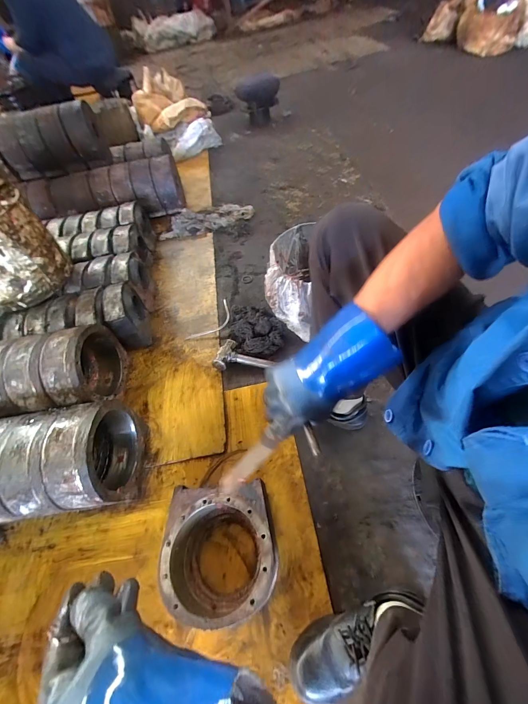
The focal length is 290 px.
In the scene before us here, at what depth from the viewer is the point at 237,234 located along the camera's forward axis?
1.341m

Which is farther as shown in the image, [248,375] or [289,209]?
[289,209]

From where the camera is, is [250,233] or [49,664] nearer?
[49,664]

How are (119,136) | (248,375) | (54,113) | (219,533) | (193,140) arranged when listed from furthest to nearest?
1. (193,140)
2. (119,136)
3. (54,113)
4. (248,375)
5. (219,533)

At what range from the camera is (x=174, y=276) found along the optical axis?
3.925 feet

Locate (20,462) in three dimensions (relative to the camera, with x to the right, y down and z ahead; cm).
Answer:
(-47.6, 21.6, 56.8)

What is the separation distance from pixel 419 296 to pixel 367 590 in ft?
1.962

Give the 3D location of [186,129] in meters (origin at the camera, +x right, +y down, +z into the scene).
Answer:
(-0.507, -1.446, 1.894)

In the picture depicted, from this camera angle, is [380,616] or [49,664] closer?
[49,664]

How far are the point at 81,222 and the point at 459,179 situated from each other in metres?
1.287

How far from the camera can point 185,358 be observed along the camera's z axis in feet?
3.156

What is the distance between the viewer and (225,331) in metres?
0.996

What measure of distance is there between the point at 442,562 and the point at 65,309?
1.034 m

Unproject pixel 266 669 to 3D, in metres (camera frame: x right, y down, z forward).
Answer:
(0.005, 0.584, 0.536)

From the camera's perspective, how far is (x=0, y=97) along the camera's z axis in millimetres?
1542

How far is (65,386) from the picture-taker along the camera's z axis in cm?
70.3

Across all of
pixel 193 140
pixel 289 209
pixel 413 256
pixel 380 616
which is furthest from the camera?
pixel 193 140

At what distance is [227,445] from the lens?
30.88 inches

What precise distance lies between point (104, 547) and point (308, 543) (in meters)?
0.473

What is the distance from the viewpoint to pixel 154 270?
1241 mm

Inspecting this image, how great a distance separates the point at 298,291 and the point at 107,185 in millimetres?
1051

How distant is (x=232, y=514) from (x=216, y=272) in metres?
0.885

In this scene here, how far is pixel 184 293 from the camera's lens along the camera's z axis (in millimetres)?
1131
